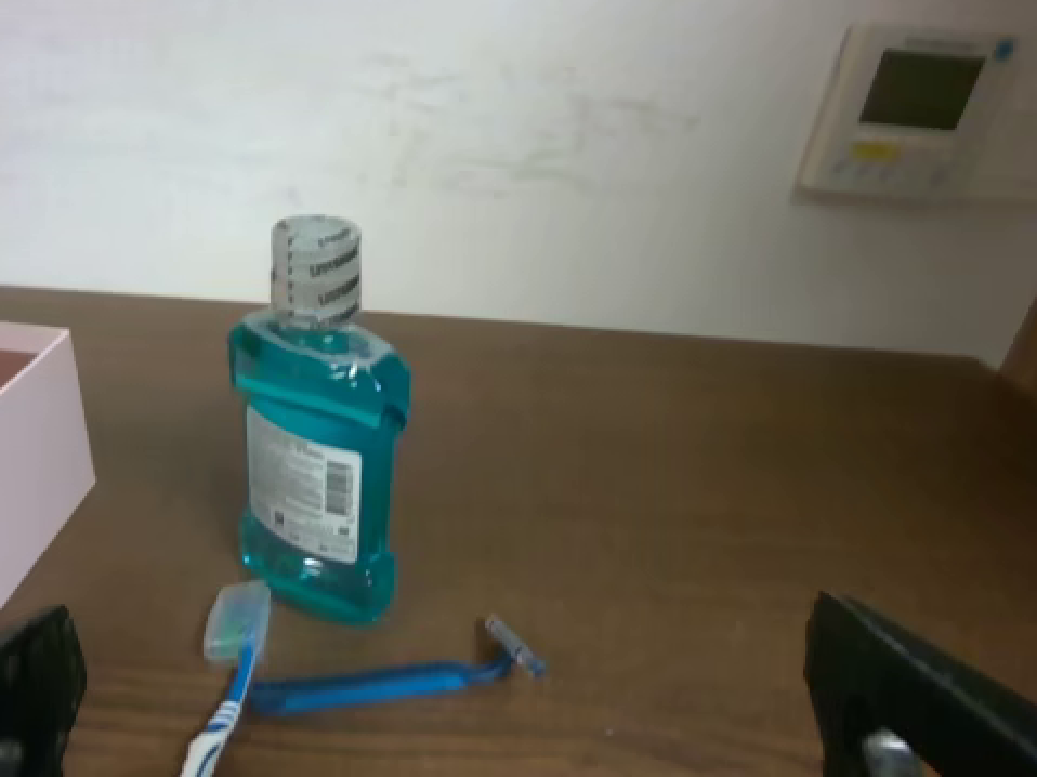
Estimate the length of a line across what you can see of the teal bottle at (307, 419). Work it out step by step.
True span ≈ 6.7 cm
Opposite edges: (245, 419), (408, 419)
Apparent span = 408 - 245 = 163 px
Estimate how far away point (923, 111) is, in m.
0.55
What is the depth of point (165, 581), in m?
0.33
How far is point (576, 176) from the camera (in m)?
0.58
